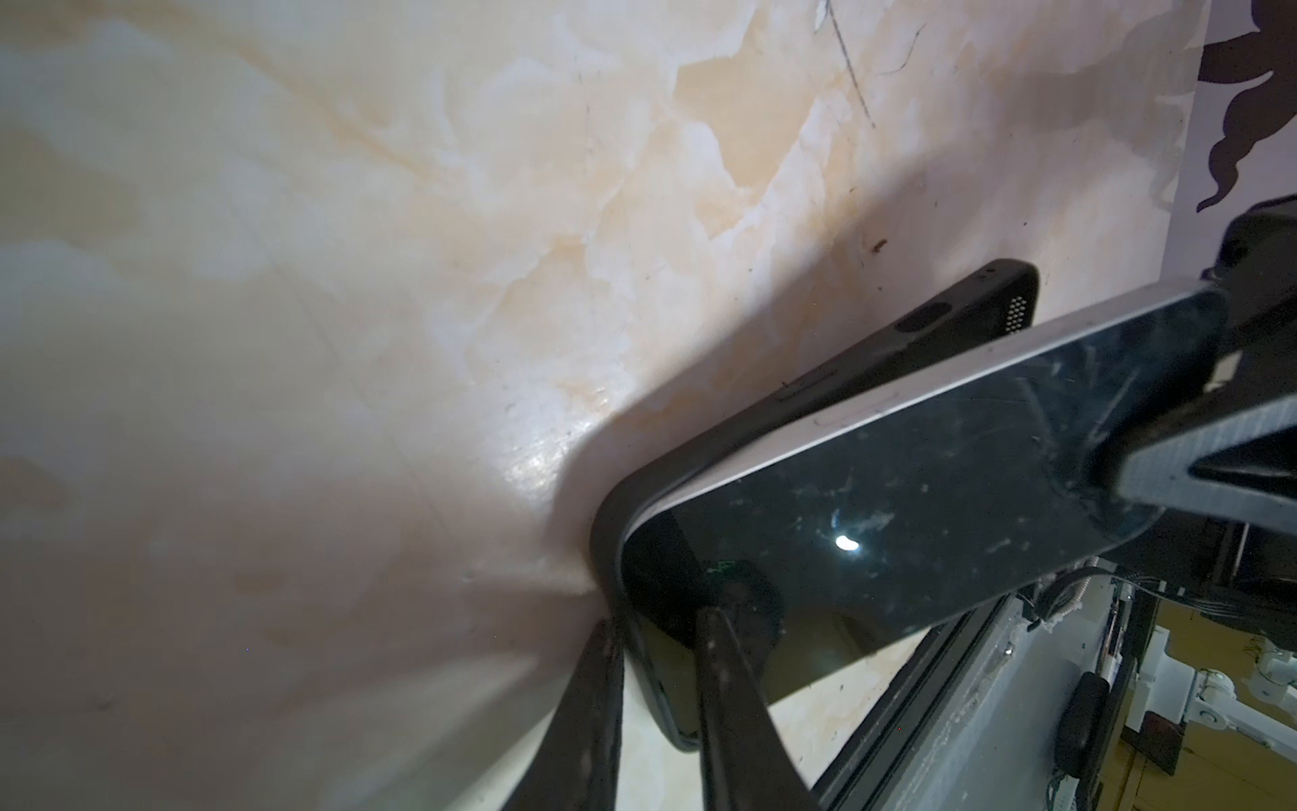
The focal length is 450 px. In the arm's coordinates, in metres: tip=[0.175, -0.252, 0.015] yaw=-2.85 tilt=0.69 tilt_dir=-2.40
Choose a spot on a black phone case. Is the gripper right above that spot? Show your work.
Black phone case: at (983, 308)
Where the gripper would land: (652, 649)
Offset right in the image: about 0.097 m
Offset up in the image: about 0.065 m
Image right, in the arm's axes = (cos(yaw), sin(yaw)) = (cos(-2.85), sin(-2.85)) = (-0.958, -0.287)
Image up, in the arm's axes = (-sin(yaw), cos(yaw)) = (0.287, -0.958)
Move = offset right * image right + offset up * image up = 0.097 * (-0.958, -0.287) + 0.065 * (0.287, -0.958) = (-0.074, -0.090) m
Target = tip + move = (0.175, -0.252) + (-0.074, -0.090) = (0.101, -0.342) m
Length of the move = sqrt((-0.074)^2 + (-0.090)^2) = 0.117 m
Lined up (within 0.02 m)? 0.117 >= 0.02, so no
